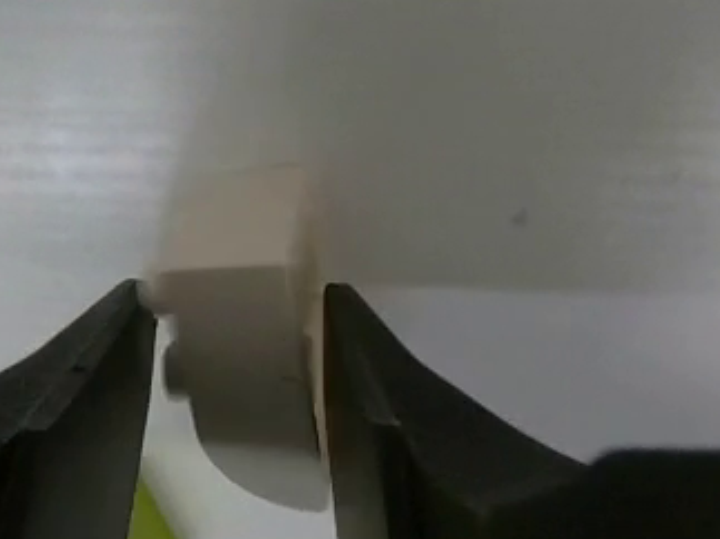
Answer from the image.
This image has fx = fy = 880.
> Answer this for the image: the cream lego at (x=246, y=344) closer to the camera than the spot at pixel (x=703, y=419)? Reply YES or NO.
YES
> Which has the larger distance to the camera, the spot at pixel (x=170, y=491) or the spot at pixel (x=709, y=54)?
the spot at pixel (x=170, y=491)
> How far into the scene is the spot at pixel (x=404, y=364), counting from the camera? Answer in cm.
10.7 cm
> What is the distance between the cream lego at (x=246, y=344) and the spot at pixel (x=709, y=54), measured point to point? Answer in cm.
8.3 cm
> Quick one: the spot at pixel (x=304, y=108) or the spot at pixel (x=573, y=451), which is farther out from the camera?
the spot at pixel (x=573, y=451)
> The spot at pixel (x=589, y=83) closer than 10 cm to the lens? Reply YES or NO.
NO
